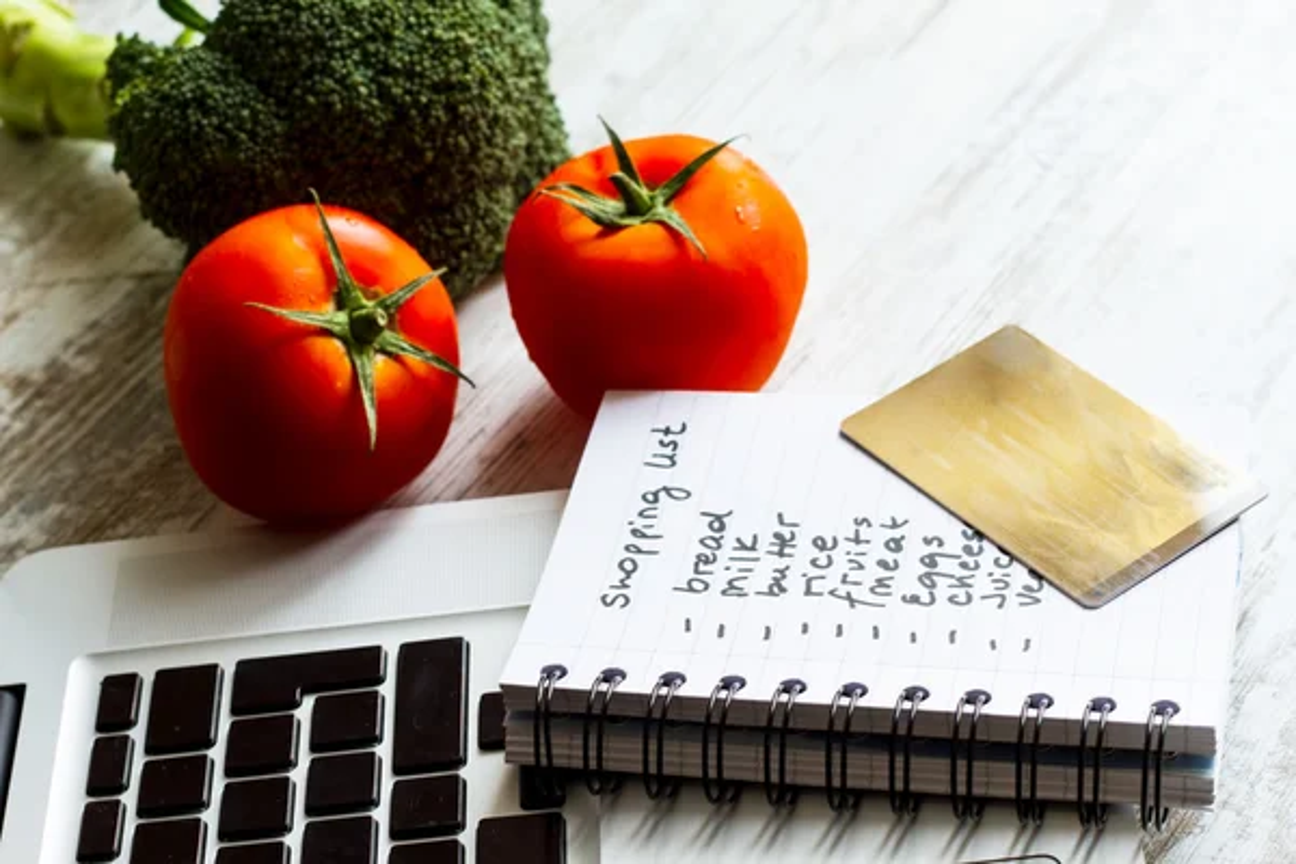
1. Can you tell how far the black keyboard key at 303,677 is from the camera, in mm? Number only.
642
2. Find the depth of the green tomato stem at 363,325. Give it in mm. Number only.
652
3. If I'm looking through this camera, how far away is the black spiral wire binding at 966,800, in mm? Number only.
595
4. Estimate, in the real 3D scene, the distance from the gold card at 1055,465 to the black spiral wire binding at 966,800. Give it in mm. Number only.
94
